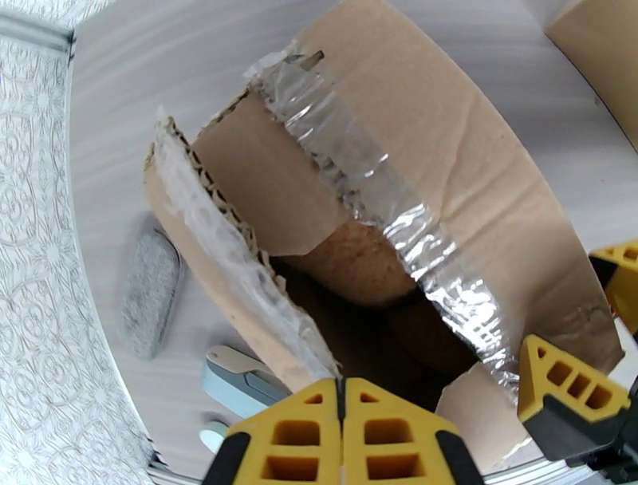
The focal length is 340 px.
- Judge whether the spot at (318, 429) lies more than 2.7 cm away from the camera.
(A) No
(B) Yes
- (B) Yes
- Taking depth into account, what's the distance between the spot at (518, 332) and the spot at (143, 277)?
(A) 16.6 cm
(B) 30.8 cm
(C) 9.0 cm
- (B) 30.8 cm
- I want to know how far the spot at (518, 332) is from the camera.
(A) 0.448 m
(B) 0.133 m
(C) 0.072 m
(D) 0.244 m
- (B) 0.133 m
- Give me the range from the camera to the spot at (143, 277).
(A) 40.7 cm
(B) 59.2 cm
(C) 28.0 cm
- (C) 28.0 cm
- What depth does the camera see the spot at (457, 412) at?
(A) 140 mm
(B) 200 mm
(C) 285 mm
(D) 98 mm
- (A) 140 mm
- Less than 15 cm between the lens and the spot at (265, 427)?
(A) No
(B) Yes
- (B) Yes
